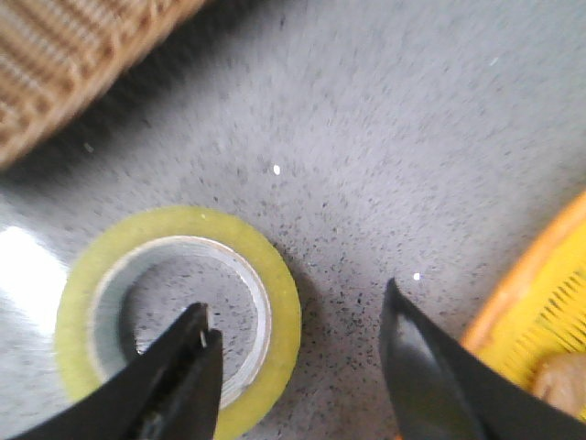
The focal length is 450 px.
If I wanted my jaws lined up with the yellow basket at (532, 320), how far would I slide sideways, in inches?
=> 5.5 in right or so.
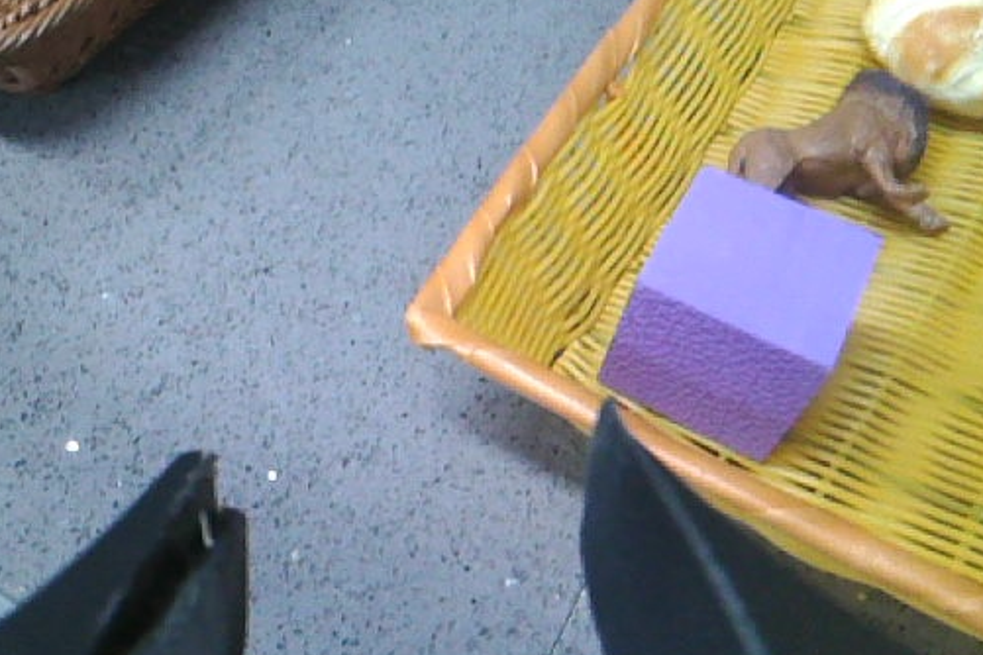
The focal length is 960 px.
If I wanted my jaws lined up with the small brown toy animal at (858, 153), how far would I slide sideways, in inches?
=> 7.0 in right or so.
